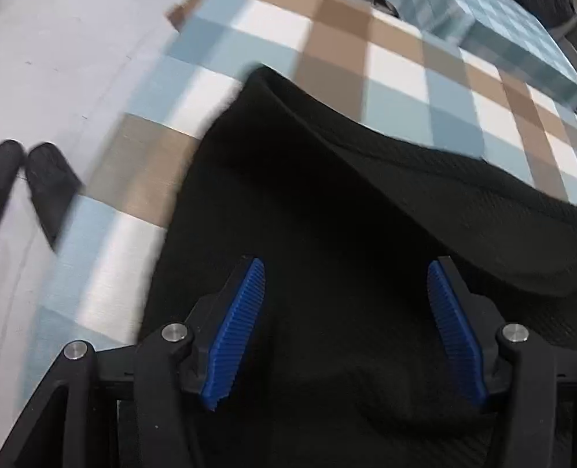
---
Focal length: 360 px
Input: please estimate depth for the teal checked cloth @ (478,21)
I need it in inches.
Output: 32.3
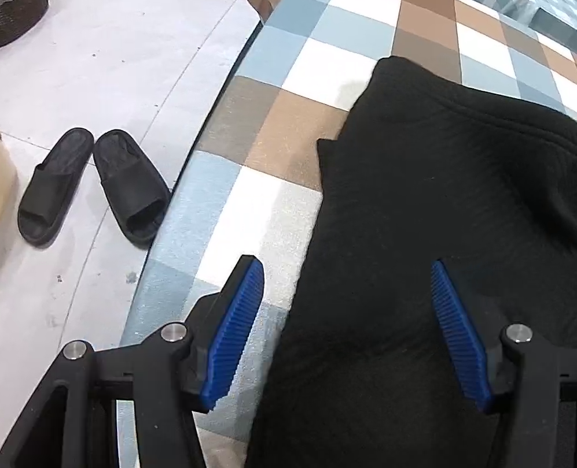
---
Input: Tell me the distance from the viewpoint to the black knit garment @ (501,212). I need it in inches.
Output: 7.6
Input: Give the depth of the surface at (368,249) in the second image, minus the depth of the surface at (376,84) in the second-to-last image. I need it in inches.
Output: -5.8
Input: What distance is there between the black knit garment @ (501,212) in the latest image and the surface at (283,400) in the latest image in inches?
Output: 6.6
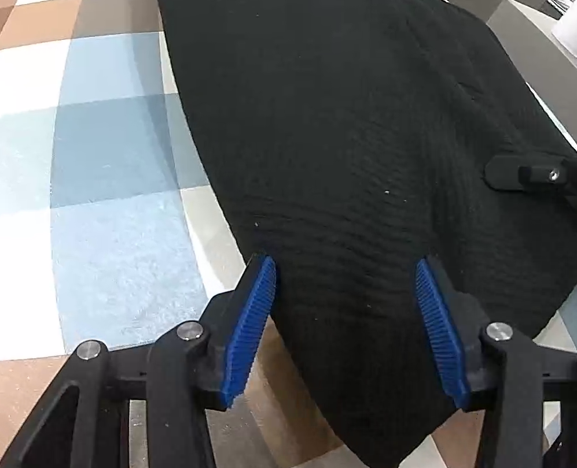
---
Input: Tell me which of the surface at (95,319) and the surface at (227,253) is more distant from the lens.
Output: surface at (227,253)
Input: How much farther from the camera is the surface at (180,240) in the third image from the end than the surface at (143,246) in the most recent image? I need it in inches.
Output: 1.6
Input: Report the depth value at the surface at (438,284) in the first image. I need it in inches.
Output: 3.9
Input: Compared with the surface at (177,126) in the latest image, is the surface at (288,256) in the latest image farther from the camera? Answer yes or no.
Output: No.
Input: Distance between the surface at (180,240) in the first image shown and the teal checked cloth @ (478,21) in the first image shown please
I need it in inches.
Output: 42.8
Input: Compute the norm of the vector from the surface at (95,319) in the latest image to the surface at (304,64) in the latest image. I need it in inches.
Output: 7.0
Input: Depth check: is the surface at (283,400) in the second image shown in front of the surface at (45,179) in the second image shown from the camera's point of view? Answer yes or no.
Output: Yes.
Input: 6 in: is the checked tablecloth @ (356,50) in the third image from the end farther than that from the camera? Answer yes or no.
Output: Yes.
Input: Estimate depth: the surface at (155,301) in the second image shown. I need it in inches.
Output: 6.9
